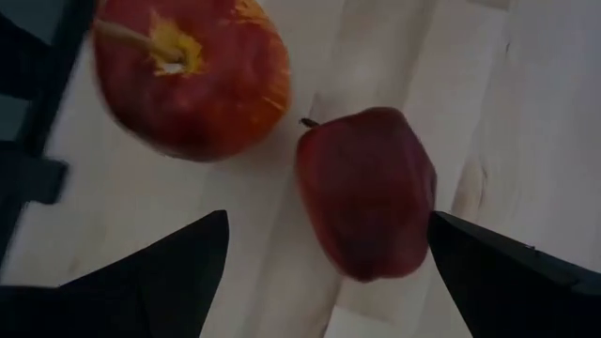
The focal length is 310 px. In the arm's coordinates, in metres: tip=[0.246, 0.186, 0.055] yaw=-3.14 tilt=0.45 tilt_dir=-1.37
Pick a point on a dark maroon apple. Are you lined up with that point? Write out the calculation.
Dark maroon apple: pixel (365, 192)
Where the gripper would land: (332, 221)
Error right in the image ≈ 0.012 m
Error up in the image ≈ 0.011 m
Image right, in the arm's axes = (cos(yaw), sin(yaw)) = (cos(-3.14), sin(-3.14)) = (-1.000, -0.002)
Image up, in the arm's axes = (-sin(yaw), cos(yaw)) = (0.002, -1.000)
Move = error right * image right + error up * image up = 0.012 * (-1.000, -0.002) + 0.011 * (0.002, -1.000) = (-0.012, -0.011) m
New position = tip + move = (0.246, 0.186) + (-0.012, -0.011) = (0.234, 0.175) m
Distance to move = sqrt((-0.012)^2 + (-0.011)^2) = 0.016 m
Lined up (within 0.02 m)? 0.016 < 0.02, so yes
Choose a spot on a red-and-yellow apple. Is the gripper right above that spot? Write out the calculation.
Red-and-yellow apple: pixel (188, 80)
Where the gripper would land: (332, 221)
Error right in the image ≈ -0.047 m
Error up in the image ≈ 0.047 m
Image right, in the arm's axes = (cos(yaw), sin(yaw)) = (cos(-3.14), sin(-3.14)) = (-1.000, -0.002)
Image up, in the arm's axes = (-sin(yaw), cos(yaw)) = (0.002, -1.000)
Move = error right * image right + error up * image up = -0.047 * (-1.000, -0.002) + 0.047 * (0.002, -1.000) = (0.047, -0.047) m
New position = tip + move = (0.246, 0.186) + (0.047, -0.047) = (0.293, 0.139) m
Distance to move = sqrt(0.047^2 + (-0.047)^2) = 0.066 m
Lined up (within 0.02 m)? 0.066 >= 0.02, so no
